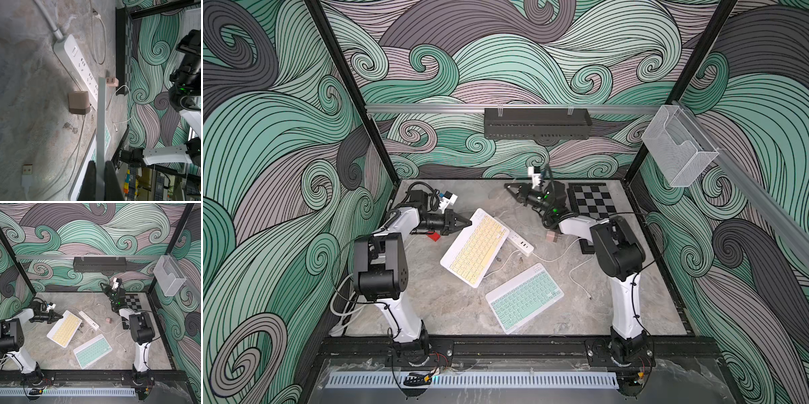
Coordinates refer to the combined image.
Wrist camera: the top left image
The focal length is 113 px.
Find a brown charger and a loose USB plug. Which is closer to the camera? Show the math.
Brown charger: pixel (79, 102), depth ≈ 23.2 cm
Loose USB plug: pixel (27, 169), depth ≈ 16.9 cm
Depths: 16.9 < 23.2
Answer: loose USB plug
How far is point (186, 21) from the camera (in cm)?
57.4
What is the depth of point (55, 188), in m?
0.23
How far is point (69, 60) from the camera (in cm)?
20.8
